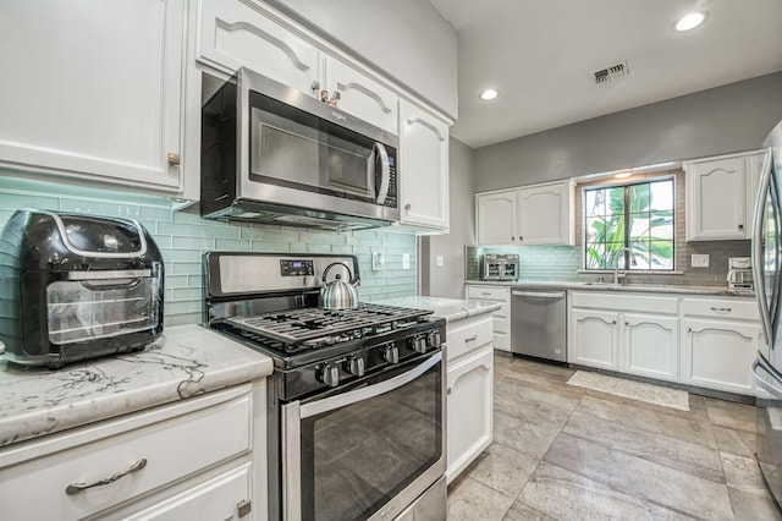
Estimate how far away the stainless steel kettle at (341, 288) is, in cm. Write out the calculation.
Edge pixels: (338, 261), (338, 310)
Real size ≈ 23.3 cm
Apparent size = 310 - 261 = 49 px
Focal length ≈ 320 px
Depth = focal length * real size / apparent size = 320 * 23.3 / 49 = 152.2 cm
